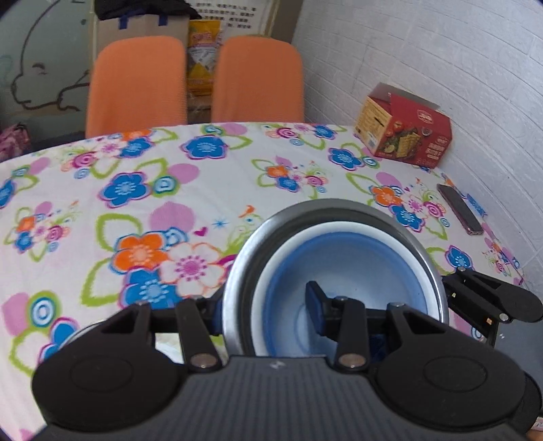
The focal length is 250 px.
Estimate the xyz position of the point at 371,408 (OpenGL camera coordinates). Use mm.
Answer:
(20, -40, -42)

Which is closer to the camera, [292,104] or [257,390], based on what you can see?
[257,390]

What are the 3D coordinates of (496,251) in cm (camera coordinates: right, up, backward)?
(50.4, -6.0, -42.9)

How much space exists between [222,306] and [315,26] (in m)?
1.324

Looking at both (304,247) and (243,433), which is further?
(304,247)

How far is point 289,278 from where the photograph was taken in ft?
0.443

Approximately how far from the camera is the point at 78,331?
175 mm

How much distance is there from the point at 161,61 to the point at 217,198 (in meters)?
0.665

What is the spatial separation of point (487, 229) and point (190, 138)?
70.8 centimetres

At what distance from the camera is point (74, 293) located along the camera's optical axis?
199mm

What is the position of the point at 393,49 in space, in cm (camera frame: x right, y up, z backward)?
(37.7, 59.2, -63.1)

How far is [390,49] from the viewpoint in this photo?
64.0cm

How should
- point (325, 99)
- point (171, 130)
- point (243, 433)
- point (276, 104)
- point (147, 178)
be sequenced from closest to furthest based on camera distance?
point (243, 433) → point (147, 178) → point (171, 130) → point (276, 104) → point (325, 99)

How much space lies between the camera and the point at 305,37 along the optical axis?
3.406ft

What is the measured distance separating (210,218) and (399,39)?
2.693ft

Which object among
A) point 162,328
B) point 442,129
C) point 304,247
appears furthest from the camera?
point 442,129

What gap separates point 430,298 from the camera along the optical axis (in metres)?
0.130

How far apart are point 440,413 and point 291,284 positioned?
0.106m

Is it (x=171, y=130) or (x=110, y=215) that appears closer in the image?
(x=110, y=215)

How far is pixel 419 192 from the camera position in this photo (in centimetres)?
49.3

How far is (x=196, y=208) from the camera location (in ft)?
1.058

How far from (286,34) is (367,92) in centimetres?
71.7

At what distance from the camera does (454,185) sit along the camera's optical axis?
0.567 m
